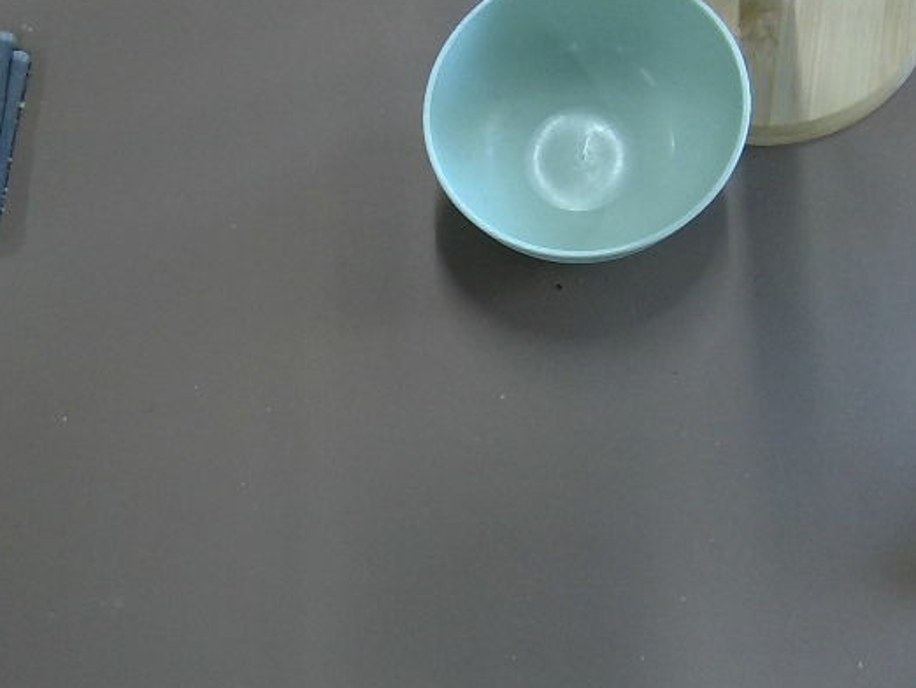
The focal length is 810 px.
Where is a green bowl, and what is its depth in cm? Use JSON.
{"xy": [586, 113], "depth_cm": 38.8}
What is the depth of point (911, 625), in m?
0.33
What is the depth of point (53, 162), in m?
0.45
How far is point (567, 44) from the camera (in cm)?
37.8
